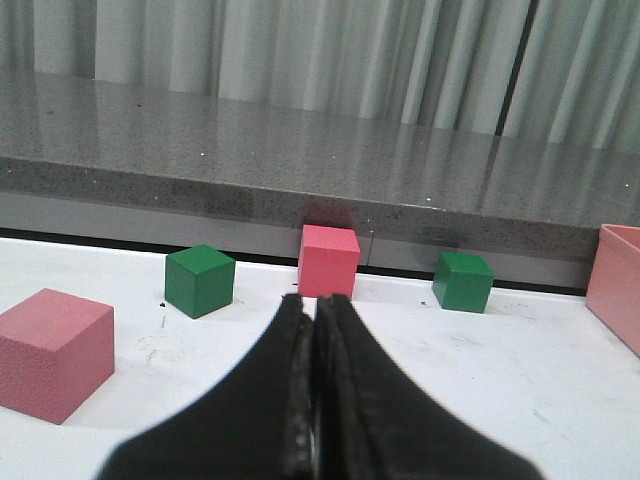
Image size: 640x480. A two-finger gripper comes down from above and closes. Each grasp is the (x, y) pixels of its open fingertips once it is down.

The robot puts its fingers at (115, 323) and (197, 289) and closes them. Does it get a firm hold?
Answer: No

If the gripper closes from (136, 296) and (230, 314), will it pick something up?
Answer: No

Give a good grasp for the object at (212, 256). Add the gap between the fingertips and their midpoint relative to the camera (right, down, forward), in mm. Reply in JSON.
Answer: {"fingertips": [[150, 281], [239, 297]], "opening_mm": 88, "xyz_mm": [-121, 69, 475]}

